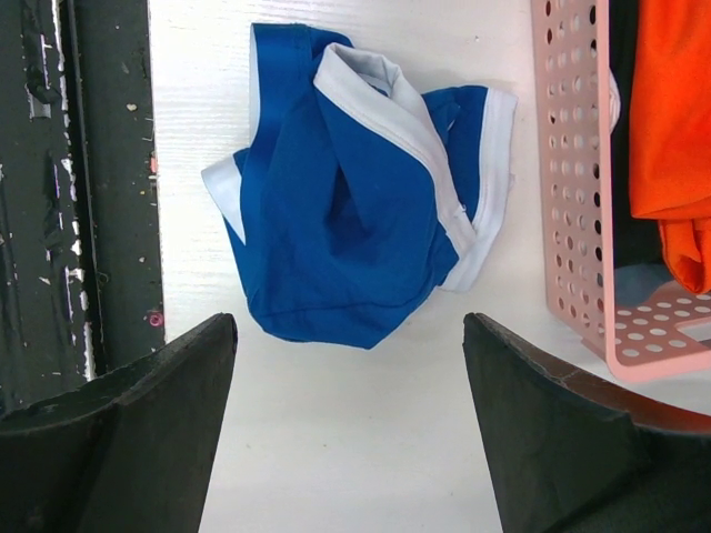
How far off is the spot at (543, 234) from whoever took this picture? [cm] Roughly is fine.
roughly 32 centimetres
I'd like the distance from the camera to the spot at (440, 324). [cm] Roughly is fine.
roughly 33 centimetres
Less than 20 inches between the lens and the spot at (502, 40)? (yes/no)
yes
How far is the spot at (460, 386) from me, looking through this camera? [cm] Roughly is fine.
roughly 35 centimetres
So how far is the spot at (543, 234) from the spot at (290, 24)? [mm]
roughly 207 millimetres
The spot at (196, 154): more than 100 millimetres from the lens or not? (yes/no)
yes
